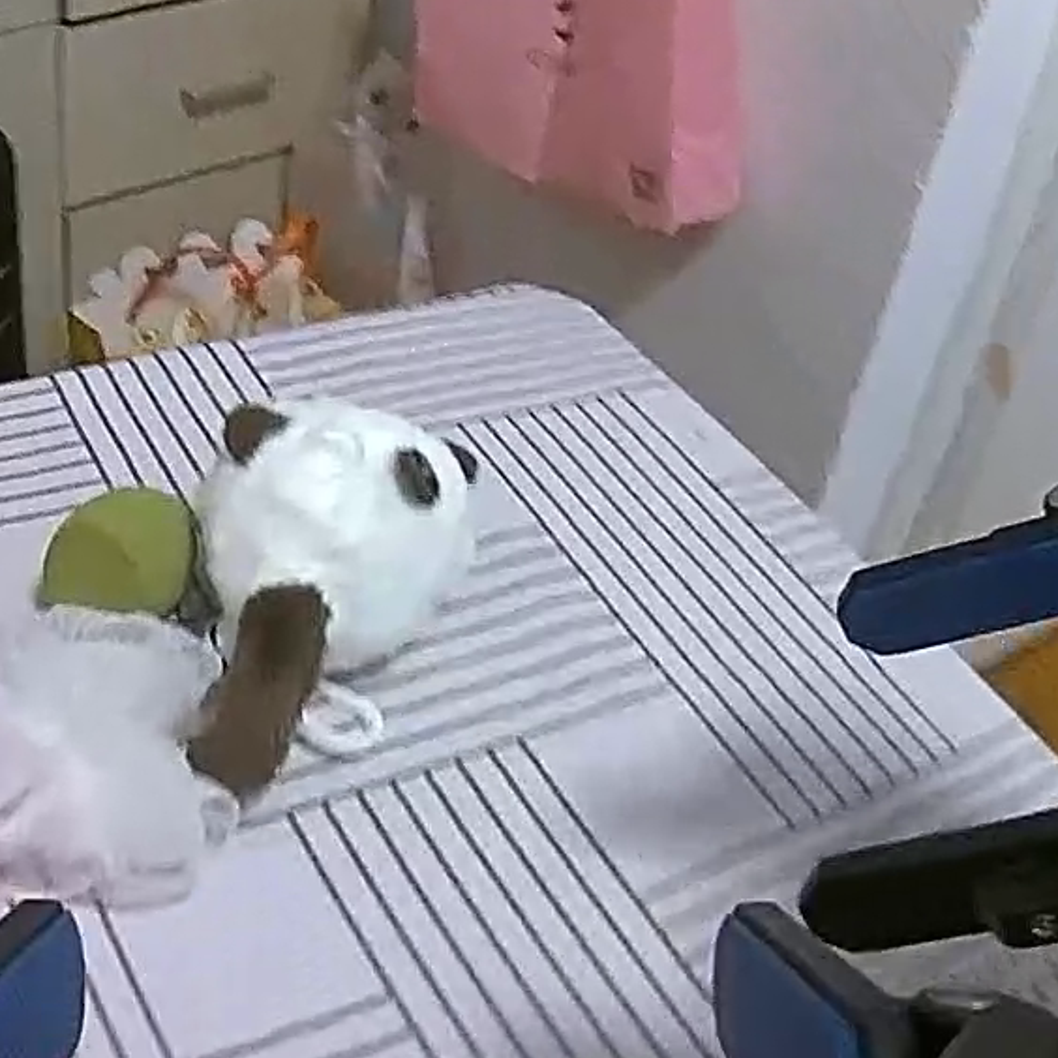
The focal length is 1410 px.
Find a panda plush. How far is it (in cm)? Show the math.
Location: (355, 543)
Endpoints: (330, 745), (336, 400)
Apparent size = √((336 - 330)² + (745 - 400)²) = 345 px
Actual size ≈ 9.2 cm
Distance from the camera = focal length · actual size / apparent size = 1410 · 9.2 / 345 = 37.6 cm
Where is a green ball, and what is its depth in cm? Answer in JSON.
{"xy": [115, 556], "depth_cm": 36.9}
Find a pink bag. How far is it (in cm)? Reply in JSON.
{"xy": [589, 8], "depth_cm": 96.9}
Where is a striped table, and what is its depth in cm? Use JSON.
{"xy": [468, 946], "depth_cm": 33.1}
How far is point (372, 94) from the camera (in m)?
1.266
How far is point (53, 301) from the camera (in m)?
1.282
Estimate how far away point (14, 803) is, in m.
0.306
